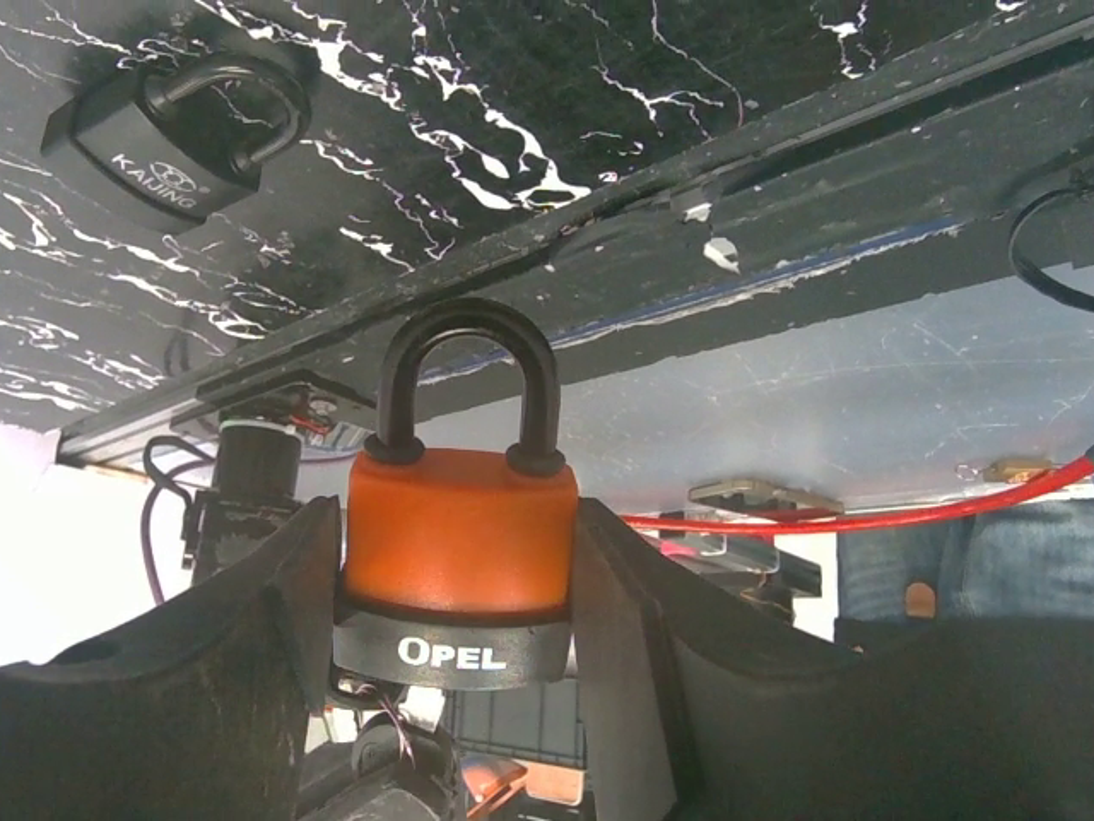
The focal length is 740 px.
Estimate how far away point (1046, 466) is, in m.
0.562
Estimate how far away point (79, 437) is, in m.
0.705
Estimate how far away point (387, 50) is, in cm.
22.5
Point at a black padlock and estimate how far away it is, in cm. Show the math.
Pixel: (151, 158)
Endpoints: (146, 69), (216, 208)
Size in pixels = sqrt((216 - 146)**2 + (208 - 69)**2) = 156 px
Physical size ~ 5.0 cm
Distance from the camera = focal length * physical size / size in pixels = 740 * 5.0 / 156 = 23.7 cm
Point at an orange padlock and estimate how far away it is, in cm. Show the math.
Pixel: (458, 513)
Endpoints: (447, 688), (486, 302)
Size in pixels = sqrt((486 - 447)**2 + (688 - 302)**2) = 388 px
Physical size ~ 7.1 cm
Distance from the camera = focal length * physical size / size in pixels = 740 * 7.1 / 388 = 13.5 cm
